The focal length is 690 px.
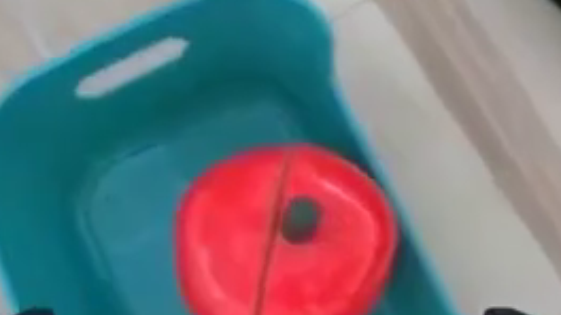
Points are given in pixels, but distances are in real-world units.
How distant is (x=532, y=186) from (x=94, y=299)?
145 millimetres

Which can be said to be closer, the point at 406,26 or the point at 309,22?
the point at 309,22

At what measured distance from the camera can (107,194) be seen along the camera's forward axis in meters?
0.227

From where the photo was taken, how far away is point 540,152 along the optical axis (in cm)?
23.4

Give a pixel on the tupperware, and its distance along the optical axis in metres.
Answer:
[37, 220], 0.197 metres

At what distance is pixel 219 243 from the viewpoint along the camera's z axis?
17.5cm

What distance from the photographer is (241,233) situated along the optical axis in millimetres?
173

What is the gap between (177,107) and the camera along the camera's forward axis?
0.229m

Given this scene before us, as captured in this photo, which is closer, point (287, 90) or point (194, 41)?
point (194, 41)

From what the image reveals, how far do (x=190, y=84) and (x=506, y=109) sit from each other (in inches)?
4.11

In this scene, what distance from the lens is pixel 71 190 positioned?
221 millimetres

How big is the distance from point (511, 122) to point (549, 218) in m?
0.033

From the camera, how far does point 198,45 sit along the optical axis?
0.202 m

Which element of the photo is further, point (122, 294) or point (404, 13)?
point (404, 13)

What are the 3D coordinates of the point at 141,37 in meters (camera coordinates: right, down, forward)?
(-0.037, -0.032, 0.184)

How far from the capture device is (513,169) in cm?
23.2

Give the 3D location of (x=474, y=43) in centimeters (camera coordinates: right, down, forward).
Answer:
(6.4, -3.7, 24.2)
